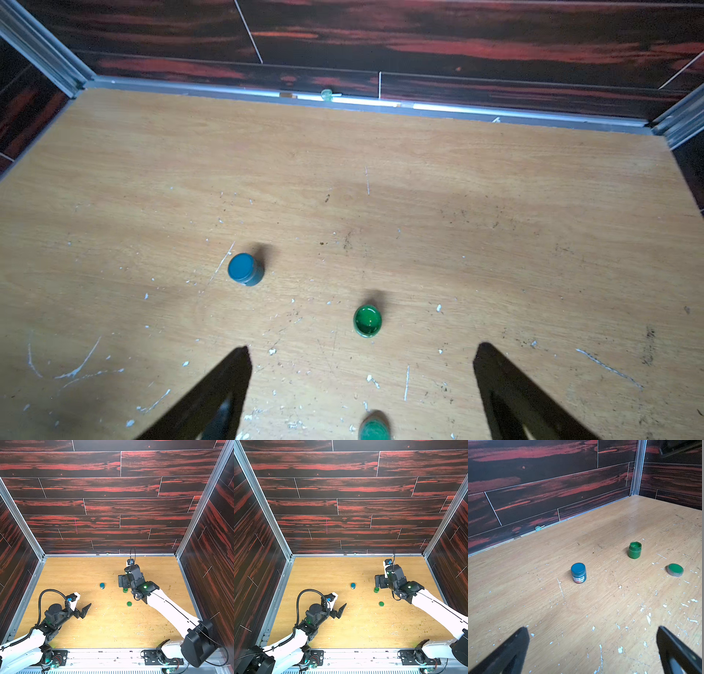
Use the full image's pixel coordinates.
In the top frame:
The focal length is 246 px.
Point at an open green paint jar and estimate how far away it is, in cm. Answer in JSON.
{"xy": [367, 321], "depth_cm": 28.5}
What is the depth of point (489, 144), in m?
0.42
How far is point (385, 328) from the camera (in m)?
0.30
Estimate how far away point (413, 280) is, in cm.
32.6
